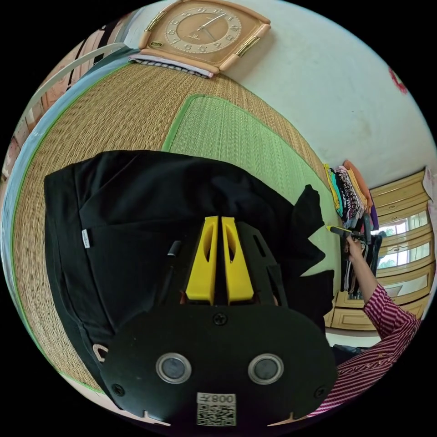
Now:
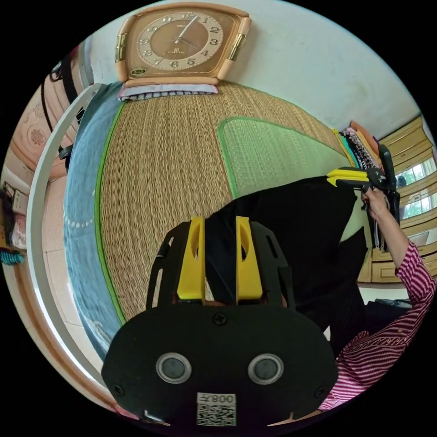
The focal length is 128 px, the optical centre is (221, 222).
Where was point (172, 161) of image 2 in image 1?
[126, 103]
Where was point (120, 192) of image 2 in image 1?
[73, 116]
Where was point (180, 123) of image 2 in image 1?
[158, 83]
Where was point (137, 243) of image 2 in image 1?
[53, 158]
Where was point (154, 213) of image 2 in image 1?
[81, 136]
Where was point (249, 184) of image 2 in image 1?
[192, 144]
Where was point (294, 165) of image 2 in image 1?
[264, 159]
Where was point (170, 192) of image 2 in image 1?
[104, 123]
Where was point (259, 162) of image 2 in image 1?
[219, 134]
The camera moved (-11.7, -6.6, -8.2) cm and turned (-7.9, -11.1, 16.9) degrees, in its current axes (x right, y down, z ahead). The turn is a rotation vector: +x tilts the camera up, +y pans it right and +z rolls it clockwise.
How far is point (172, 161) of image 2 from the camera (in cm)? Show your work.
Match in image 1: (126, 103)
Lens distortion: too large to triangulate
Depth ~ 22.6 cm
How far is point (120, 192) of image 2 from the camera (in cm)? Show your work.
Match in image 1: (73, 116)
Lens distortion: too large to triangulate
Depth ~ 18.6 cm
